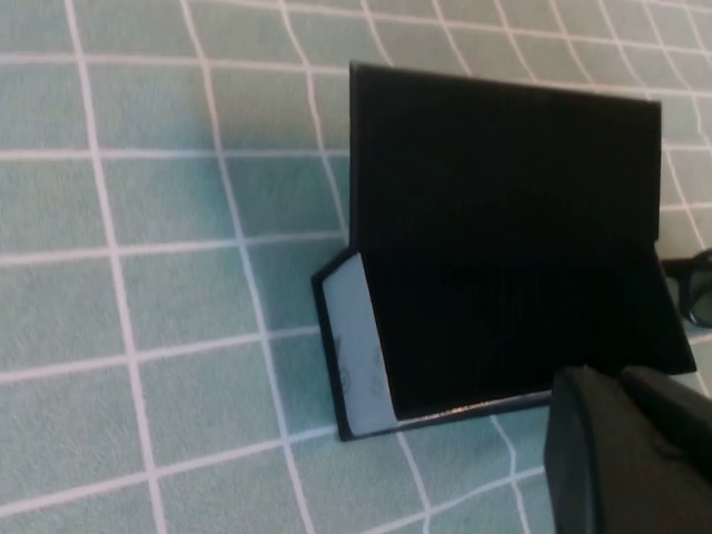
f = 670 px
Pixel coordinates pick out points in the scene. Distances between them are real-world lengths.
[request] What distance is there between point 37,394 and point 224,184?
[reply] 108mm
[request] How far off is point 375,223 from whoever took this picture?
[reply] 248mm
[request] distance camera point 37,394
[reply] 217mm
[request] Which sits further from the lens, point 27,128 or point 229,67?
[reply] Point 229,67
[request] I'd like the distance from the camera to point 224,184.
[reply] 277mm
